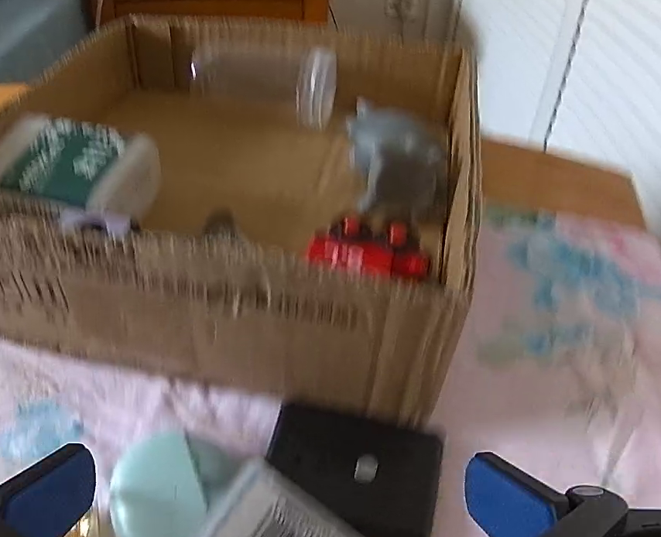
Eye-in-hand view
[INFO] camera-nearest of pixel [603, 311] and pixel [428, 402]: pixel [428, 402]
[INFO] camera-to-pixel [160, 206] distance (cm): 31
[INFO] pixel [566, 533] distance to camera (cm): 7
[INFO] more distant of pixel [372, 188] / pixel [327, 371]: pixel [372, 188]
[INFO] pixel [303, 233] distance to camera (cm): 30
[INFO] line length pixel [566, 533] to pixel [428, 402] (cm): 14
